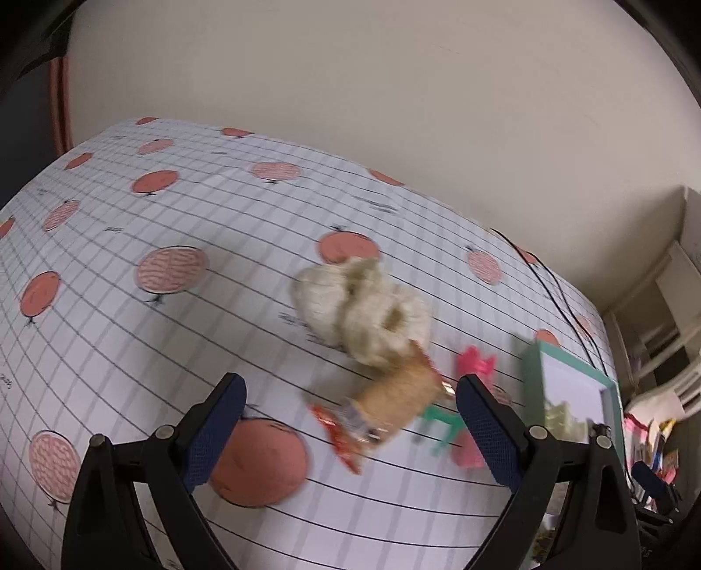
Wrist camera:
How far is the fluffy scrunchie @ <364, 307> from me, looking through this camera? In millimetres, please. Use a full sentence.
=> Seen from the camera, the fluffy scrunchie @ <364, 307> lies at a depth of 194 millimetres.
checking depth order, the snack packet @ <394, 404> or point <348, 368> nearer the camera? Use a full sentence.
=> Of the two, the snack packet @ <394, 404> and point <348, 368>, the one nearest the camera is the snack packet @ <394, 404>.
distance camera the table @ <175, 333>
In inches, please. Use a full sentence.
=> Along the camera's viewing axis, the table @ <175, 333> is 6.9 inches out.
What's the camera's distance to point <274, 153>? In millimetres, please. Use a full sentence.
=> The range from the camera to point <274, 153> is 373 millimetres.
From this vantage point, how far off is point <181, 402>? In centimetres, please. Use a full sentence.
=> Relative to the camera, point <181, 402> sits at a depth of 15.0 centimetres.
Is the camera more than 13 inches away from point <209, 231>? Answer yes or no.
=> no
